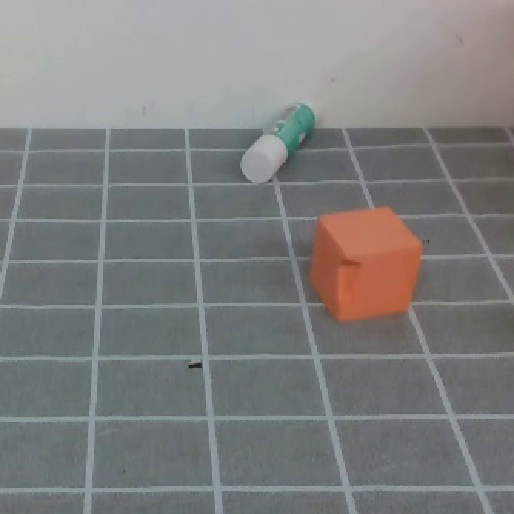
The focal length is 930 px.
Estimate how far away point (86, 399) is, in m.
0.40
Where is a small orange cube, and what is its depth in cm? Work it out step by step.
Location: (365, 262)
Edge pixels: (311, 270), (421, 257)
Span in the image = sqrt((421 - 311)^2 + (270 - 257)^2) = 111 px
Actual span: about 5.2 cm
Distance from the camera = focal length * actual span / span in the image = 930 * 5.2 / 111 = 43.6 cm
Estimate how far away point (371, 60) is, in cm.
55.6
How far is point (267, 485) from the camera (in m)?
0.36
